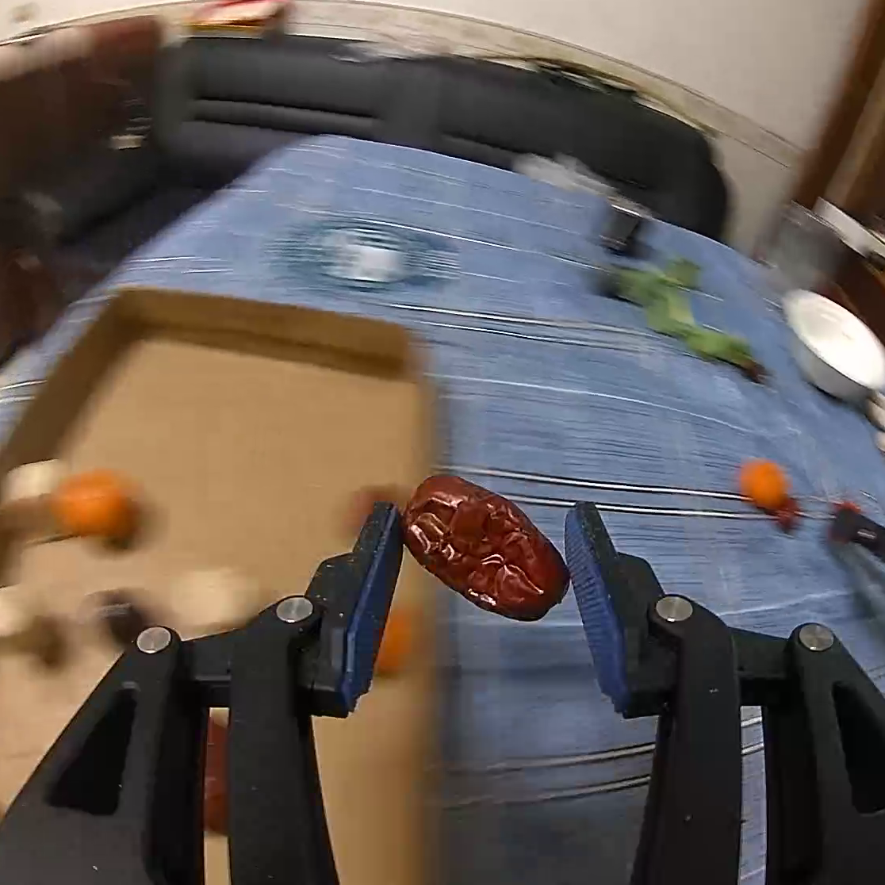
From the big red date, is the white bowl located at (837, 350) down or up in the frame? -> up
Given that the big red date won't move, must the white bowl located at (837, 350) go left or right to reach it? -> left
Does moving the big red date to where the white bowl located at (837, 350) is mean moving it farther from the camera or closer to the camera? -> farther
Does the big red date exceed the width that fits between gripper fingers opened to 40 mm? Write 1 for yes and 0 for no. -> 0
